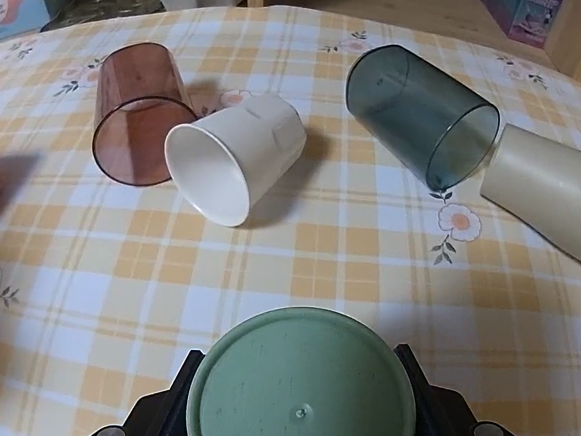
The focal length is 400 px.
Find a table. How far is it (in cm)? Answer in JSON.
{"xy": [111, 287], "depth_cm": 20.9}
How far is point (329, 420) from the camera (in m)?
0.084
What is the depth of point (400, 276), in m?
0.218
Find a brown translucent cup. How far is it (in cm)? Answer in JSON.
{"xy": [137, 121], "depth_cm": 20.4}
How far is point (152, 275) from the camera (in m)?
0.214
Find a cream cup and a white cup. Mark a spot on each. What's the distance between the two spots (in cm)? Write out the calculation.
Cream cup: pixel (560, 194), depth ≈ 19.9 cm
White cup: pixel (233, 156), depth ≈ 18.6 cm
Offset in the image plane ≈ 19.1 cm
Depth offset = 19.9 - 18.6 = 1.3 cm
Total distance = √(offset in the image plane² + depth offset²) = √(19.1² + 1.3²) = 19.1 cm
